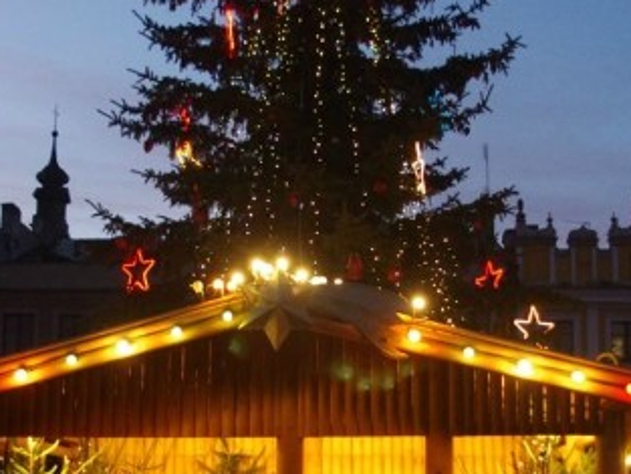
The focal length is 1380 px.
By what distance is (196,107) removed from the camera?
19589 mm

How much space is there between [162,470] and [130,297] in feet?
18.9

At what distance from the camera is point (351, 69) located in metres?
19.0

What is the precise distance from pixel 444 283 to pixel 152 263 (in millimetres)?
4076

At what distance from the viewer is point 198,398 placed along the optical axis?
10016mm

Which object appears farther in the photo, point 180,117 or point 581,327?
point 581,327

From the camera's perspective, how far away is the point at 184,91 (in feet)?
64.8

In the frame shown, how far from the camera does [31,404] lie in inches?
399

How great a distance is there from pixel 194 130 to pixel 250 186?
208cm

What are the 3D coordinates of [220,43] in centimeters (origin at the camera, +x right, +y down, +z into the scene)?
(-137, -279, 2006)

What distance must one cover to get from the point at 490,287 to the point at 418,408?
9.30 m

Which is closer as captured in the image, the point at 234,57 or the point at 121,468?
the point at 121,468

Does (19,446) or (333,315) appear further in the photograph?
(19,446)

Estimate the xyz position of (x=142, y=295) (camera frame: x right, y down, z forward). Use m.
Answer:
(-2.50, 0.84, 19.86)

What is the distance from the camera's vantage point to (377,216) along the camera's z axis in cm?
1860

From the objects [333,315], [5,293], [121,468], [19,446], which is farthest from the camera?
[5,293]

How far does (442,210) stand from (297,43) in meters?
3.05

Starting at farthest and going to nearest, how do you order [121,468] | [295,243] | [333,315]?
[295,243]
[121,468]
[333,315]

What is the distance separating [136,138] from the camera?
20070 millimetres

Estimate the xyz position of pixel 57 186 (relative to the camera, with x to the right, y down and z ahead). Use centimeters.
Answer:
(-1190, -231, 6374)

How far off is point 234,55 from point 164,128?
1448mm

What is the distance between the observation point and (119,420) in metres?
10.1

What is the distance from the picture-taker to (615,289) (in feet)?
185
